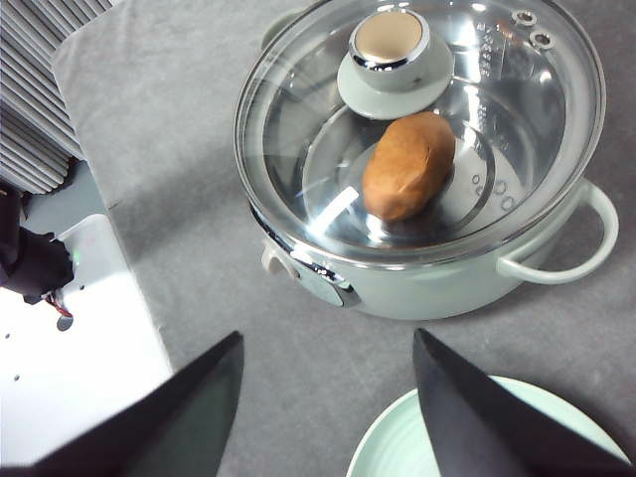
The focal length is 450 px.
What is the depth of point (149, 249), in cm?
47.6
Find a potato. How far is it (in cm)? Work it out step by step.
Pixel: (408, 166)
Edges: (382, 220), (435, 114)
Apparent size = sqrt((435 - 382)^2 + (220 - 114)^2) = 119 px
Actual size: about 9.0 cm
Distance = focal length * actual size / apparent size = 450 * 9.0 / 119 = 34.0 cm
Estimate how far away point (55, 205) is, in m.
1.564
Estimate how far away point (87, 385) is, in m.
0.429
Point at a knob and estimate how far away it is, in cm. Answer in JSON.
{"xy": [390, 42], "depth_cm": 25.2}
